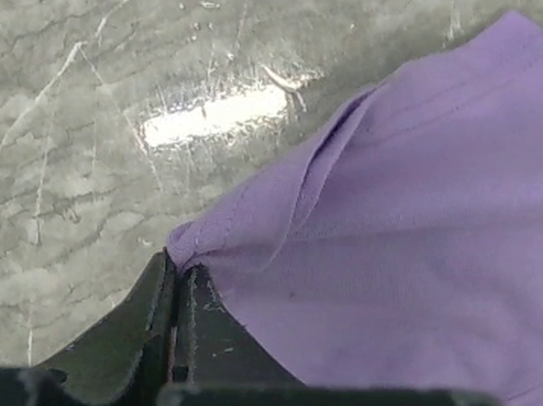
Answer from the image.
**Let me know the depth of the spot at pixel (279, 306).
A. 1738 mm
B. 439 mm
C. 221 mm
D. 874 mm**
C.

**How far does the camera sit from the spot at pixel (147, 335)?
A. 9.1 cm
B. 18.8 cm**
A.

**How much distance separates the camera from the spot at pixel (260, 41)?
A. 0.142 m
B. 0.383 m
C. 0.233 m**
C.

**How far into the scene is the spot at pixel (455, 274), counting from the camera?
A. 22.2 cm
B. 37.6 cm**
A.

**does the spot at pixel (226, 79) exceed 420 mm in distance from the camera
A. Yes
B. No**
B.

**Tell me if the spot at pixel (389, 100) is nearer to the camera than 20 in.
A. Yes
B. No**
A.

